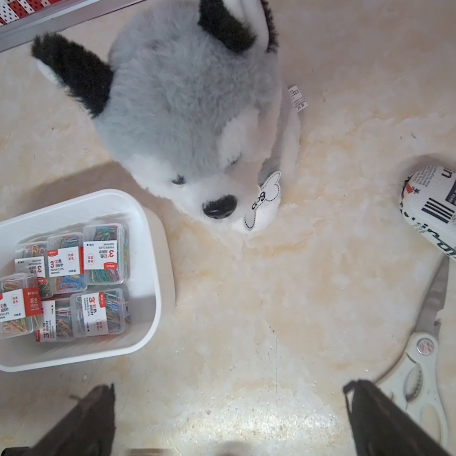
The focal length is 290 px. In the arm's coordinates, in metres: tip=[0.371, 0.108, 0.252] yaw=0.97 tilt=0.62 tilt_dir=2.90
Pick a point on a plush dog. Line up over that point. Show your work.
Plush dog: at (187, 103)
Going straight down, the gripper lands at: (282, 315)
Offset right in the picture ≈ -0.027 m
Offset up in the picture ≈ 0.116 m
Picture right, in the arm's axes = (cos(yaw), sin(yaw)) = (cos(0.97), sin(0.97)) = (0.565, 0.825)
Picture up, in the arm's axes = (-sin(yaw), cos(yaw)) = (-0.825, 0.565)
Move = offset right · picture right + offset up · picture up = -0.027 · (0.565, 0.825) + 0.116 · (-0.825, 0.565) = (-0.111, 0.043) m
New position = tip + move = (0.371, 0.108) + (-0.111, 0.043) = (0.260, 0.151) m
Distance to move = √((-0.111)² + 0.043²) = 0.119 m
Lined up to begin with (within 0.02 m)? 0.119 ≥ 0.02, so no
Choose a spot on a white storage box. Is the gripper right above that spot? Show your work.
White storage box: at (12, 355)
Going straight down, the gripper lands at: (282, 315)
Offset right in the picture ≈ -0.325 m
Offset up in the picture ≈ -0.052 m
Picture right, in the arm's axes = (cos(yaw), sin(yaw)) = (cos(0.97), sin(0.97)) = (0.565, 0.825)
Picture up, in the arm's axes = (-sin(yaw), cos(yaw)) = (-0.825, 0.565)
Move = offset right · picture right + offset up · picture up = -0.325 · (0.565, 0.825) + (-0.052) · (-0.825, 0.565) = (-0.141, -0.298) m
New position = tip + move = (0.371, 0.108) + (-0.141, -0.298) = (0.230, -0.190) m
Distance to move = √((-0.141)² + (-0.298)²) = 0.330 m
Lined up (within 0.02 m)? 0.330 ≥ 0.02, so no
